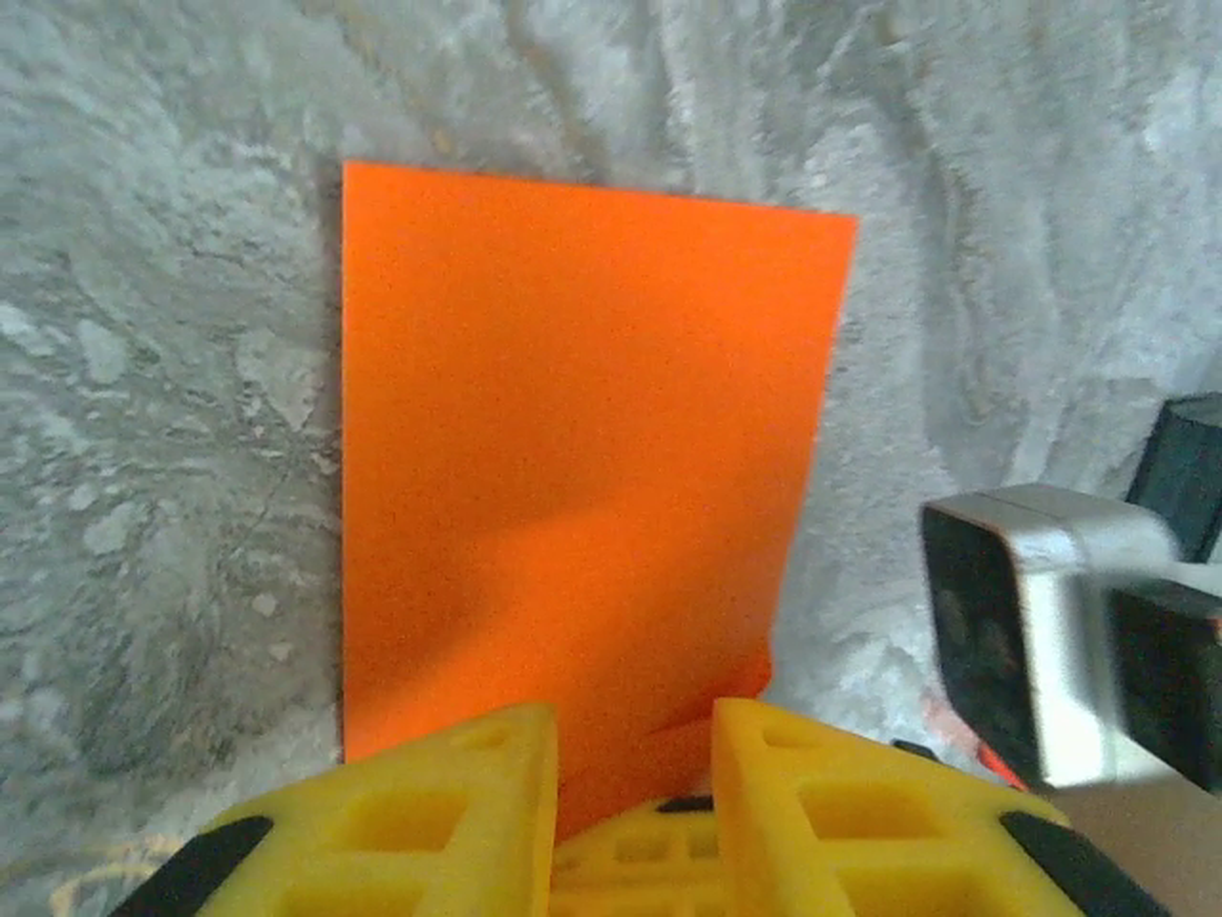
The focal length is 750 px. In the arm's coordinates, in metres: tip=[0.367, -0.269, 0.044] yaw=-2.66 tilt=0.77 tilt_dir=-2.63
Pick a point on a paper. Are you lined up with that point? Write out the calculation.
Paper: at (573, 440)
Going straight down, the gripper lands at: (507, 645)
Gap right in the picture ≈ 0.013 m
Gap up in the picture ≈ 0.029 m
Picture right, in the arm's axes = (cos(yaw), sin(yaw)) = (cos(-2.66), sin(-2.66)) = (-0.886, -0.463)
Picture up, in the arm's axes = (-sin(yaw), cos(yaw)) = (0.463, -0.886)
Move = gap right × picture right + gap up × picture up = 0.013 × (-0.886, -0.463) + 0.029 × (0.463, -0.886) = (0.002, -0.032) m
Goal = tip + move = (0.367, -0.269) + (0.002, -0.032) = (0.369, -0.301) m
Distance to move = √(0.002² + (-0.032)²) = 0.032 m
Lined up (within 0.02 m)? 0.032 ≥ 0.02, so no
